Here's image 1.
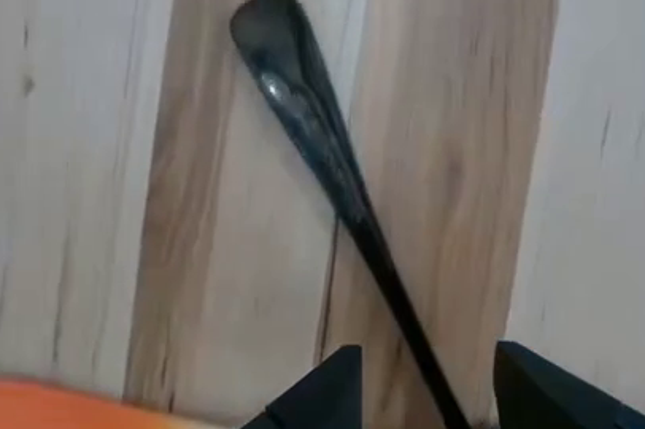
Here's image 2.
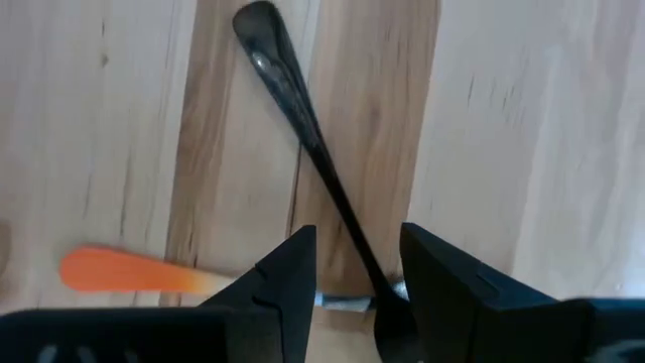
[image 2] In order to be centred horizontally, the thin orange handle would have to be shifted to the right.
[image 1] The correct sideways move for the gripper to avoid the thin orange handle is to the right.
